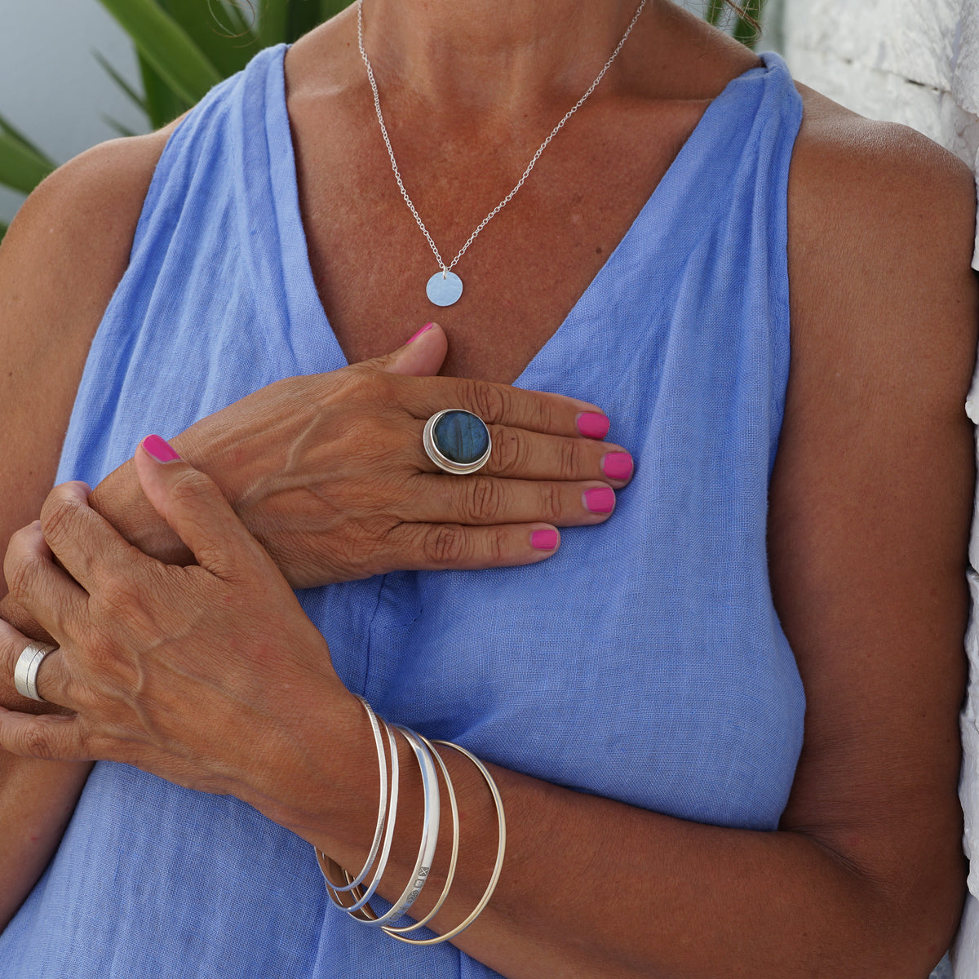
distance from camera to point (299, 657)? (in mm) around 485 mm
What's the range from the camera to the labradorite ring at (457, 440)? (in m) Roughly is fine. around 0.50 m
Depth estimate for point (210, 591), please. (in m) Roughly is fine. around 0.49 m
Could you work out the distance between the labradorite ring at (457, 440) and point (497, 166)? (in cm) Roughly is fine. around 14 cm
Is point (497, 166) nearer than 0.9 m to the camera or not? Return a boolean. true
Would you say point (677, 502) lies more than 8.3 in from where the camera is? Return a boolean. true
